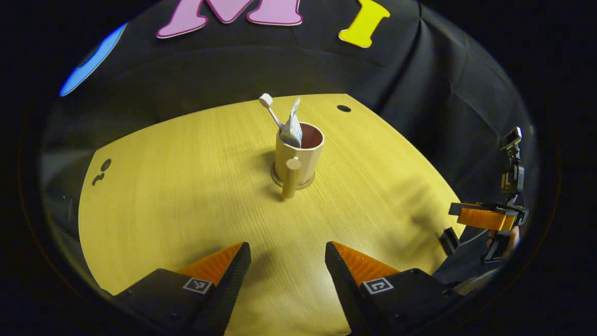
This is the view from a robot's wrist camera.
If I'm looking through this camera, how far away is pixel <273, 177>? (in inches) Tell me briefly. Roughly 12.7 inches.
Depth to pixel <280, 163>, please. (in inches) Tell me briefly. Roughly 11.2 inches from the viewpoint.
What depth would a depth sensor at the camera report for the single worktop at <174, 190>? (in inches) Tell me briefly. The camera is 10.2 inches from the single worktop at <174, 190>.
